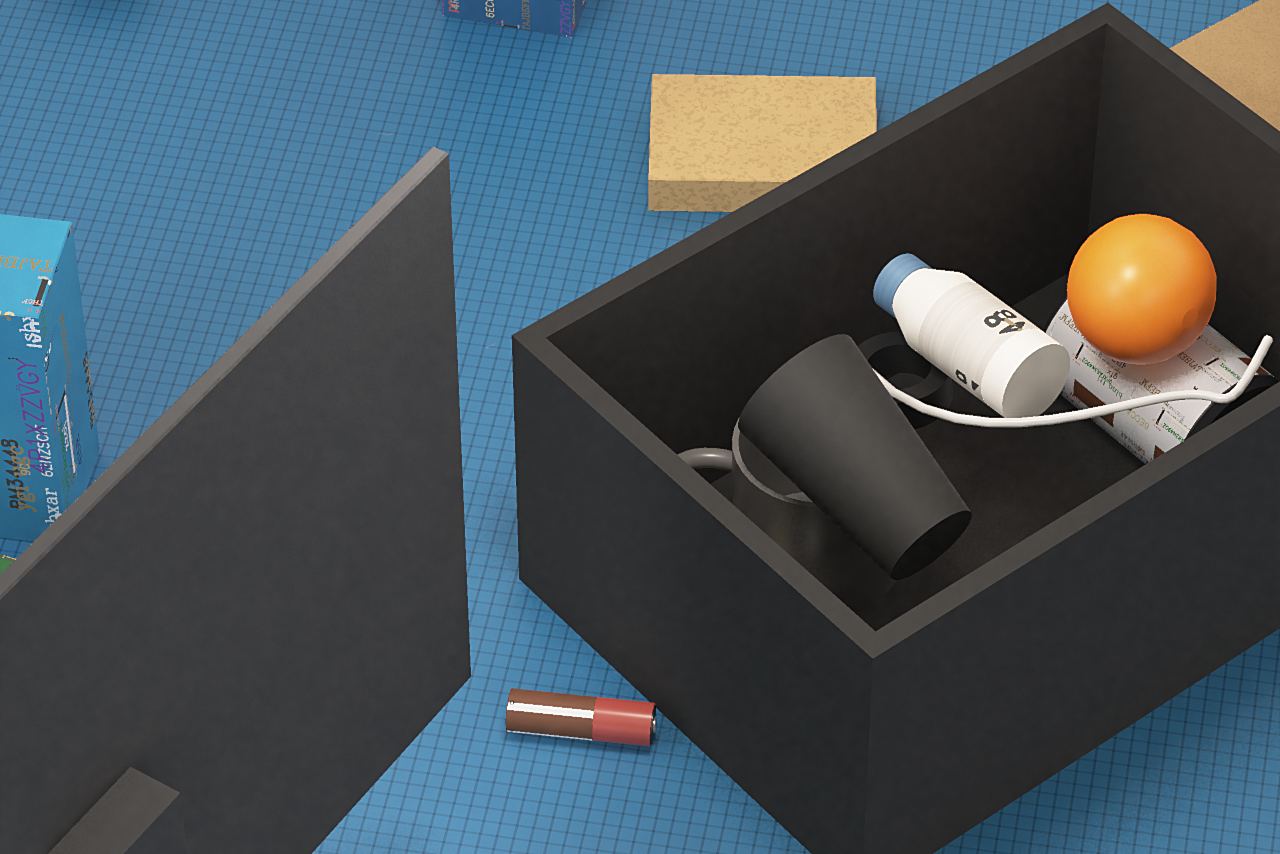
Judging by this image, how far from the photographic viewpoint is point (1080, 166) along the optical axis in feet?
8.06

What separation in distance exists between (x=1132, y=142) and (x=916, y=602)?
0.27 m

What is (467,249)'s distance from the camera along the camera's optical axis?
252.6 cm

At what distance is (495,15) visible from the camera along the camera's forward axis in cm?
264.6

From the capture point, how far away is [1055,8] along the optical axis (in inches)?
104.75

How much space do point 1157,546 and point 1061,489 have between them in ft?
0.64

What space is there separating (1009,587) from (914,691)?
0.06m

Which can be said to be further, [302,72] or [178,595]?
[302,72]

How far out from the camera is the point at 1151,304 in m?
2.31

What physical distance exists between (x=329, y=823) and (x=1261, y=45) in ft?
2.58

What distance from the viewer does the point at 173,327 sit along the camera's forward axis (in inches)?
97.86

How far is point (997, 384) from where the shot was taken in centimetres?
225.7

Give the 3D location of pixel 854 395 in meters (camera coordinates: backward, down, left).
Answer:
(-2.242, -0.015, -0.101)

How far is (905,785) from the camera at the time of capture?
2.18 m

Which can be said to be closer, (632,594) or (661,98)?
(632,594)

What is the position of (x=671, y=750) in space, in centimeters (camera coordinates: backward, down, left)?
(-228.4, 15.5, -1.5)

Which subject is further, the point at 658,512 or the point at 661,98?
the point at 661,98

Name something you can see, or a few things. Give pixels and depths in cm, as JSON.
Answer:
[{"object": "battery", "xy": [581, 717], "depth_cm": 227.4}]
